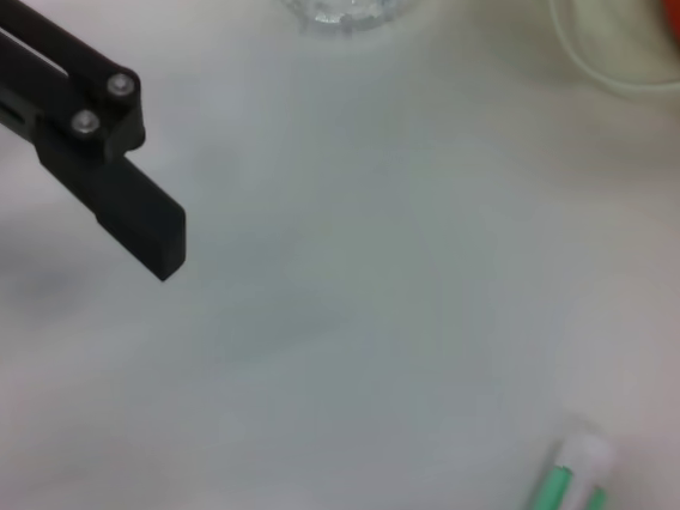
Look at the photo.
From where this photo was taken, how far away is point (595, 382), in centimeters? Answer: 21.0 centimeters
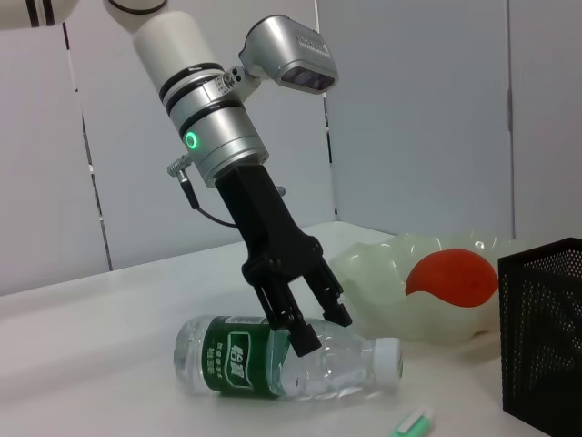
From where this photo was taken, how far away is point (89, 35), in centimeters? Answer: 82.5 centimeters
